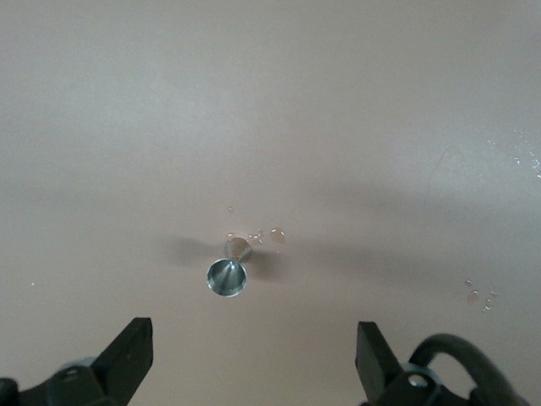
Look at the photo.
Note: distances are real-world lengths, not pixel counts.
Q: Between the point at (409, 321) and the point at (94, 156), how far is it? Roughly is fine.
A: Approximately 21 inches.
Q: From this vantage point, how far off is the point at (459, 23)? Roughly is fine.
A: Approximately 19 inches.
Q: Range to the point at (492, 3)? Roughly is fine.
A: Approximately 19 inches.
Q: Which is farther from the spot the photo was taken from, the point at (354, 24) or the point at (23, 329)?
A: The point at (23, 329).
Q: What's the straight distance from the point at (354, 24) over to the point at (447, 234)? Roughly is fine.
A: Approximately 13 inches.
